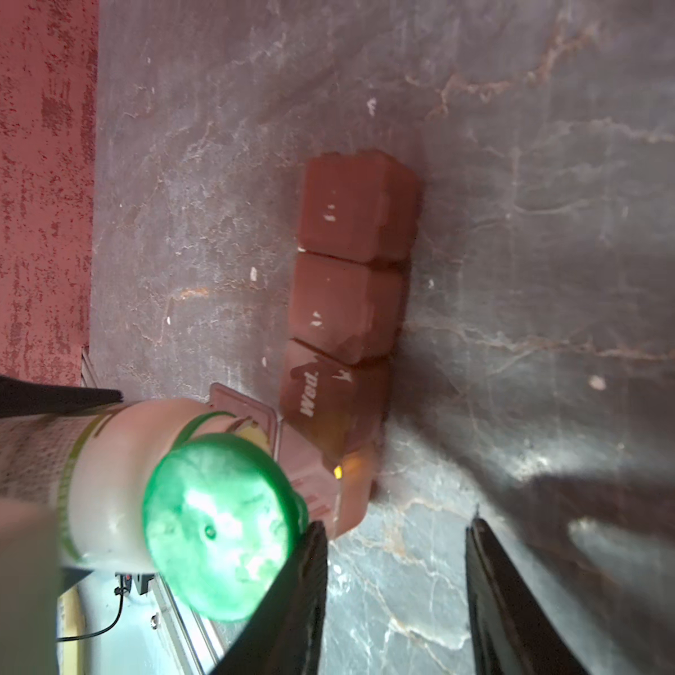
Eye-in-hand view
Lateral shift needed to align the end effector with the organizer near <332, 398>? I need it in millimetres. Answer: left: 17 mm
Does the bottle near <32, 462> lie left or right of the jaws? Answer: left
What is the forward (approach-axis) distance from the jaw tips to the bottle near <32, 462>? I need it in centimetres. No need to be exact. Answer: around 2 cm
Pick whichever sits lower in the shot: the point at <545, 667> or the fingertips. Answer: the point at <545, 667>
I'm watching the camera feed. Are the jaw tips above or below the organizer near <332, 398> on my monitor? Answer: below
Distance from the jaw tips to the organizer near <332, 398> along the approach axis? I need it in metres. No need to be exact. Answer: around 0.04 m
